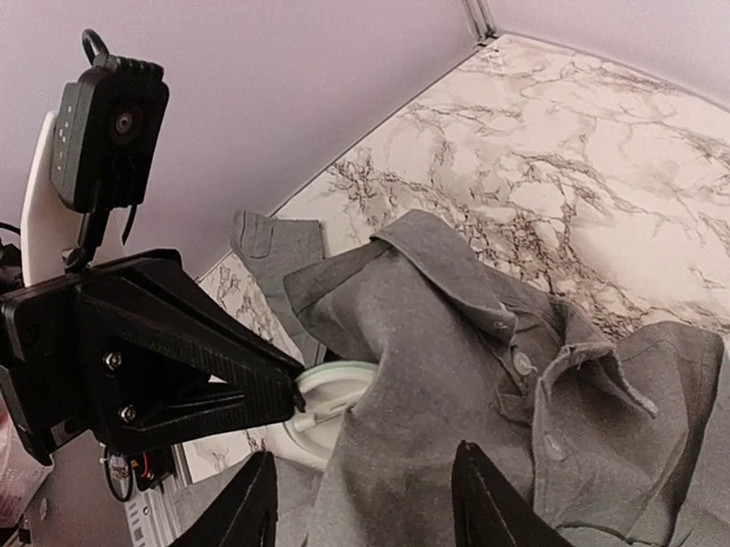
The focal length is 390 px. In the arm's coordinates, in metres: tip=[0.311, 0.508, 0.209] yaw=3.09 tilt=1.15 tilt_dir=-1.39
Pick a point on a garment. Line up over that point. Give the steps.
Garment: at (591, 424)
Where the gripper would land: (489, 494)
Gap right in the picture ≈ 0.075 m
Gap up in the picture ≈ 0.026 m
Picture right, in the arm's axes = (cos(yaw), sin(yaw)) = (cos(3.09), sin(3.09)) = (-0.999, 0.052)
Picture up, in the arm's axes = (-sin(yaw), cos(yaw)) = (-0.052, -0.999)
Move = gap right × picture right + gap up × picture up = 0.075 × (-0.999, 0.052) + 0.026 × (-0.052, -0.999) = (-0.076, -0.022) m
Goal = tip + move = (0.311, 0.508) + (-0.076, -0.022) = (0.235, 0.486) m
Distance to move = √((-0.076)² + (-0.022)²) = 0.079 m
Lined up to begin with (within 0.02 m)? 0.079 ≥ 0.02, so no
